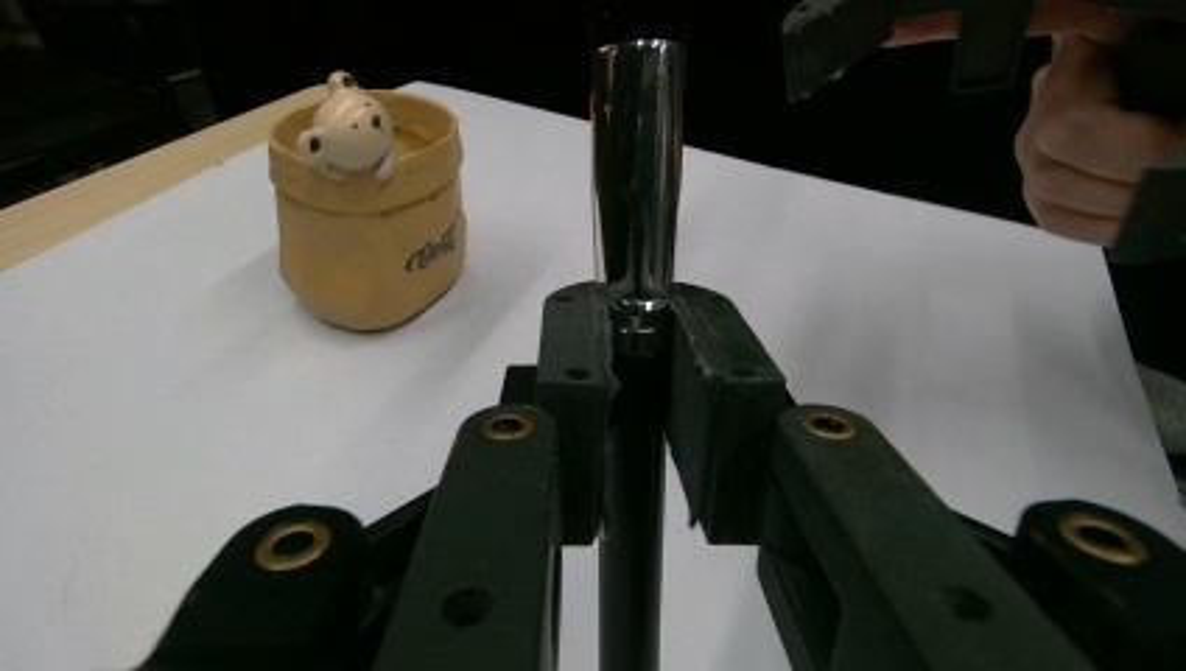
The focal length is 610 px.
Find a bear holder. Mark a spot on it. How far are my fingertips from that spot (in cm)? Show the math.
Where the fingertips would meet: at (647, 346), depth ≈ 11.2 cm
Bear holder: at (365, 171), depth ≈ 21.9 cm
Ahead = object depth - fingertip depth = 21.9 - 11.2 = 10.7 cm
Right of the fingertips ≈ -9.3 cm
Down from the fingertips ≈ -6.1 cm
Total distance = √(ahead² + right² + down²) = √(10.7² + (-9.3)² + (-6.1)²) = 15.4 cm
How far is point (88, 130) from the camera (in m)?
0.885
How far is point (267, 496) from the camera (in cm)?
20.6
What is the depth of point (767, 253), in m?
0.344
